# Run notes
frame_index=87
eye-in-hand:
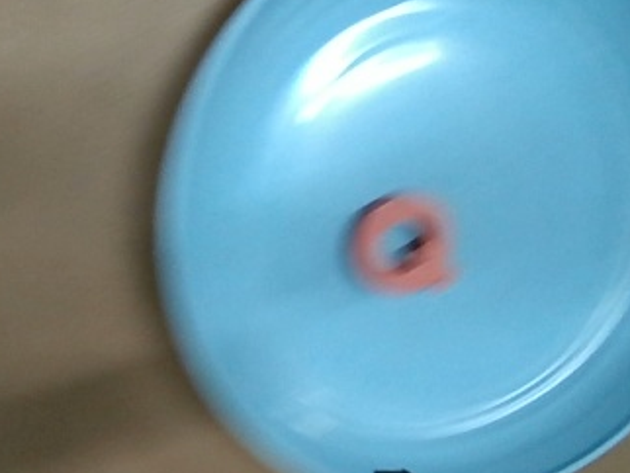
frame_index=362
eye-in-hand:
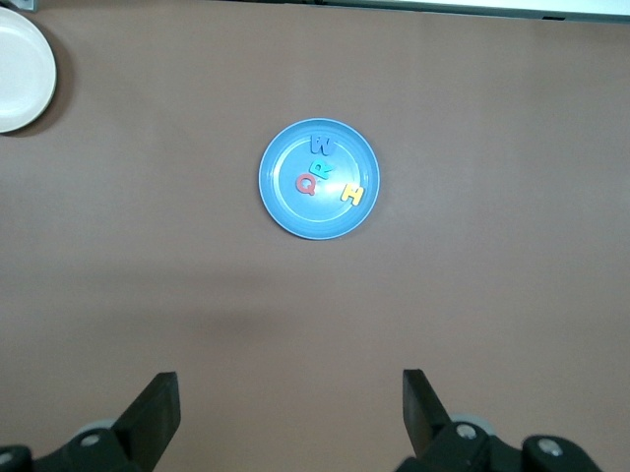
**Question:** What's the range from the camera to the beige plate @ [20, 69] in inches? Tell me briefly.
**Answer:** 24.4 in, roughly.

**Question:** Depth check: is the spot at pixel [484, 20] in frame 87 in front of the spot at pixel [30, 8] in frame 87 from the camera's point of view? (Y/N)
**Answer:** N.

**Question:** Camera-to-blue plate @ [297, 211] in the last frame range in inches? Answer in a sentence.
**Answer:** It's roughly 25.2 in from the lens.

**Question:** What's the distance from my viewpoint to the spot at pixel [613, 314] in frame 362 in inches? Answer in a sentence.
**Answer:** Its depth is about 26.1 in.

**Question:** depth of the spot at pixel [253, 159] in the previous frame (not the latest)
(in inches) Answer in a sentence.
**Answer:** I'd estimate 9.2 in.

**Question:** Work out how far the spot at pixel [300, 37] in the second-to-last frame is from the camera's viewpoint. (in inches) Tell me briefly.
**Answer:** Approximately 9.1 in.

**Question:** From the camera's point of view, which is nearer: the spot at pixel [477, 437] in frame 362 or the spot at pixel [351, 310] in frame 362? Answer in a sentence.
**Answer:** Pretty sure it's the spot at pixel [477, 437] in frame 362.

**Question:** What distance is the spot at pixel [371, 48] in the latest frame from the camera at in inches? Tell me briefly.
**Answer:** 25.3 in or so.

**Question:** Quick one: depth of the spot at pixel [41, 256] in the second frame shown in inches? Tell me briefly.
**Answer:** Roughly 25.1 in.

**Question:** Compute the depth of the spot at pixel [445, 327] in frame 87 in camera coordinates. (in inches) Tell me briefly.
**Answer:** Approximately 10.6 in.

